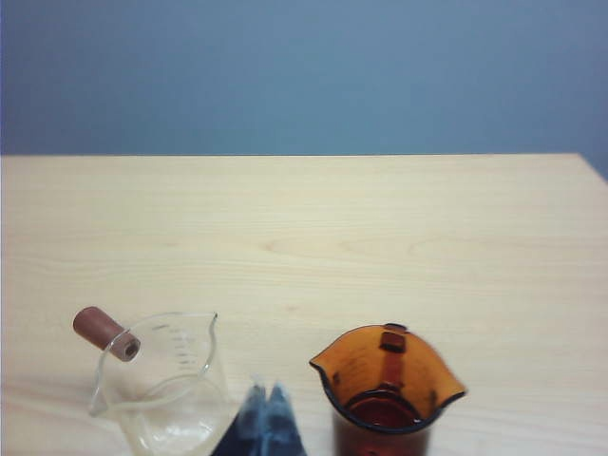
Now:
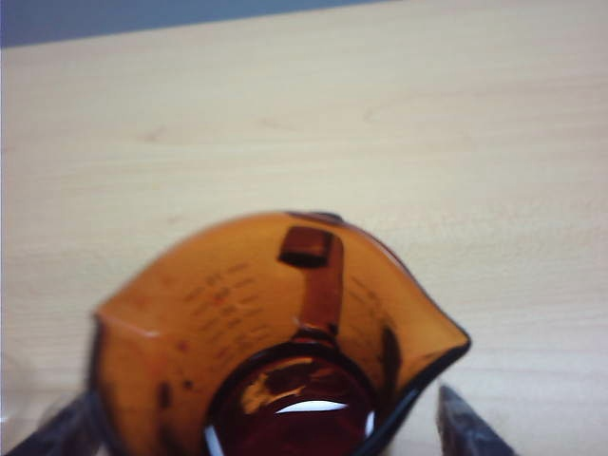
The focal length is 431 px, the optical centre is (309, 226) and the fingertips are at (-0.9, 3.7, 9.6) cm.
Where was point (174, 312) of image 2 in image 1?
[337, 365]
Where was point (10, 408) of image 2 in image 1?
[216, 412]
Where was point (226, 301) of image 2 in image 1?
[354, 363]
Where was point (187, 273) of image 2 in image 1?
[344, 348]
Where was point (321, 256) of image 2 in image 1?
[400, 348]
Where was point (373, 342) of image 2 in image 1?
[423, 391]
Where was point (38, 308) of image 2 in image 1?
[222, 355]
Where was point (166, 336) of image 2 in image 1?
[334, 375]
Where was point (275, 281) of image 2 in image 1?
[374, 357]
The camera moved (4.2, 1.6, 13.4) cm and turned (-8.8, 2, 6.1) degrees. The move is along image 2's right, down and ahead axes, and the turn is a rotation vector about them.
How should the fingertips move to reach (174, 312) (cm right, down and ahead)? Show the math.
In image 1: (337, 365)
Lens distortion: small
Without the rotation = (337, 365) rotated by (8.8, -2, -6.1) degrees = (332, 292)
Disparity in x = 332 - 174 = 158 px
Pixels from centre = 332 - 309 = 23 px
Depth = (focal length · move right - pixels from centre · move ahead) / disparity = (431 · 4.2 - 23 · 13.4) / 158 = (1810.2 - 308.2) / 158 = 1502 / 158 = 9.5 cm
Right of the camera = (x - centre x) · depth / focal length = (174 - 309) · 9.5 / 431 = -3.0 cm
Down from the camera = (y - centre y) · depth / focal length = (312 - 226) · 9.5 / 431 = 1.9 cm
From the fingertips = (right, down, depth) - fingertips = (-3.0, 1.9, 9.5) - (-0.9, 3.7, 9.6) = (-2.1, -1.8, -0.1) cm
Between the fingers? maybe
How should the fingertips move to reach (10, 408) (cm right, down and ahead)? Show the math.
In image 1: (216, 412)
Lens distortion: small
Without the rotation = (216, 412) rotated by (8.8, -2, -6.1) degrees = (222, 348)
Disparity in x = 222 - 10 = 212 px
Pixels from centre = 222 - 309 = -87 px
Depth = (focal length · move right - pixels from centre · move ahead) / disparity = (431 · 4.2 - (-87) · 13.4) / 212 = (1810.2 - (-1165.8)) / 212 = 2976 / 212 = 14.0 cm
Right of the camera = (x - centre x) · depth / focal length = (10 - 309) · 14.0 / 431 = -9.7 cm
Down from the camera = (y - centre y) · depth / focal length = (408 - 226) · 14.0 / 431 = 5.9 cm
From the fingertips = (right, down, depth) - fingertips = (-9.7, 5.9, 14.0) - (-0.9, 3.7, 9.6) = (-8.8, 2.2, 4.4) cm
Between the fingers? no
